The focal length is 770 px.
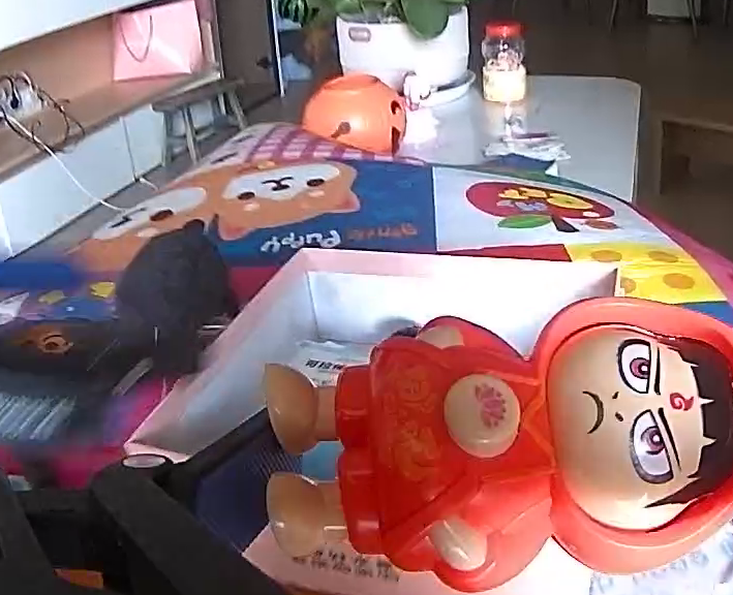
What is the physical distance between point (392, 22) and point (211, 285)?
95.4 centimetres

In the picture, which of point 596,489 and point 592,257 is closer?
point 596,489

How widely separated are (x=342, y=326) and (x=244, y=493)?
368mm

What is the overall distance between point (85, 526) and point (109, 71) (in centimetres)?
274.8

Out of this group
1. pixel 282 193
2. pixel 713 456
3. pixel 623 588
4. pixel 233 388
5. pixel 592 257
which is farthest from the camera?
pixel 282 193

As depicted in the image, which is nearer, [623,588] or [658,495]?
[658,495]

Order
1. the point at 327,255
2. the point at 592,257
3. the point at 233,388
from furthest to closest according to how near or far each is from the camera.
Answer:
1. the point at 592,257
2. the point at 327,255
3. the point at 233,388

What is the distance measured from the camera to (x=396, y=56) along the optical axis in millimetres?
1329

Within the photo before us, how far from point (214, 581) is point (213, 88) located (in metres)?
2.657

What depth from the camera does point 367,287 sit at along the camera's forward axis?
0.466 meters

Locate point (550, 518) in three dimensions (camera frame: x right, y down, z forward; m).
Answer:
(0.028, 0.035, 0.115)

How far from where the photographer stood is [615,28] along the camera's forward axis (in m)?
3.895

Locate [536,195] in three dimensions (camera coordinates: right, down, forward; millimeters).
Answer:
(149, -90, 669)

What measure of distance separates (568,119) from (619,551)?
1230mm

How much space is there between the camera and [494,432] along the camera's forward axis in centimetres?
11.3

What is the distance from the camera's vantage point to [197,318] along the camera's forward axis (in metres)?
0.498

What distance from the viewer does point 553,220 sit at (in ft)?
2.001

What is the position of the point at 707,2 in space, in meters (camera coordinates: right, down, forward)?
(1.951, -1.731, 3.964)

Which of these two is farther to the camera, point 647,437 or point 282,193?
point 282,193

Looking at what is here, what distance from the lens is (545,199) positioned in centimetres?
66.0

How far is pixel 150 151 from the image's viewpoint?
7.941 ft

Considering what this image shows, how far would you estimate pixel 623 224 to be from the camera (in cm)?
61.2

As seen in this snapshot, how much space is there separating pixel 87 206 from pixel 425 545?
89.75 inches
